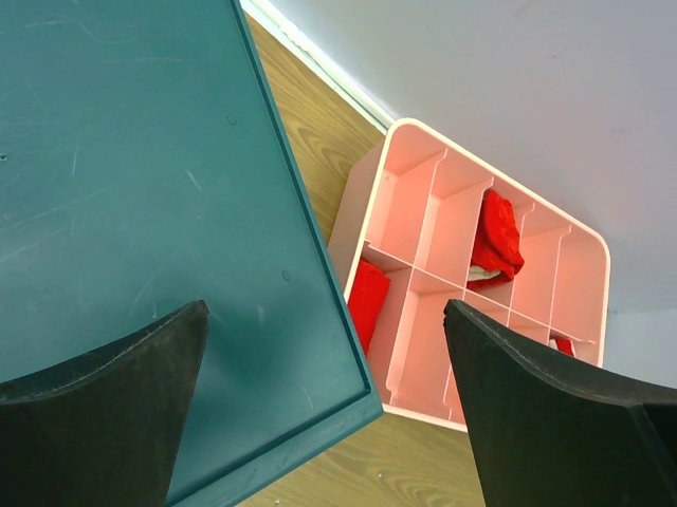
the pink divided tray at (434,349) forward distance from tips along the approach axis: 99 mm.
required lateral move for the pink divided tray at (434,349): Right.
